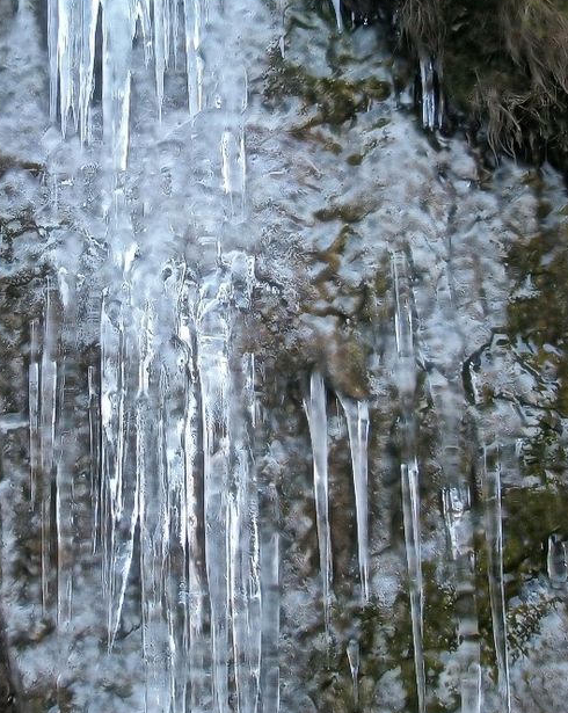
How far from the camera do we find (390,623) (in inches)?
136

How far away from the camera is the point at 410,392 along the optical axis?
138 inches

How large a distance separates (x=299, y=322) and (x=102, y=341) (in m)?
0.77

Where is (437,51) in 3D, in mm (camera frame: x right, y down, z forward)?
(625, -1242, 3673)

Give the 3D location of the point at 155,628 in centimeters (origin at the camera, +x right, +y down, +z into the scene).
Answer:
(-47, 99, 335)

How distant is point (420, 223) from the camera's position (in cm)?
361

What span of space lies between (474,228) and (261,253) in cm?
86

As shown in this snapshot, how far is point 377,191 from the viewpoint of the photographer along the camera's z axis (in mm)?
3624

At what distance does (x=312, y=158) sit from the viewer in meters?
3.65

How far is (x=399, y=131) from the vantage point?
369 cm

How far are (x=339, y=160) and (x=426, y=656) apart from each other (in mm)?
1933

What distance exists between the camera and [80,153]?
11.7 ft

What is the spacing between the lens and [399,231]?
141 inches

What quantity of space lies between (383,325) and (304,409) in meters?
0.45

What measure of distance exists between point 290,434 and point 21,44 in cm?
194

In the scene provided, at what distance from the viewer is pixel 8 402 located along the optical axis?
3.44 metres

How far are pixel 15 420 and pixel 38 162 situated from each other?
1.03 m

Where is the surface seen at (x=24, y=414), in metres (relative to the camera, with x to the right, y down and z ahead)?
(-0.99, 0.22, 3.44)
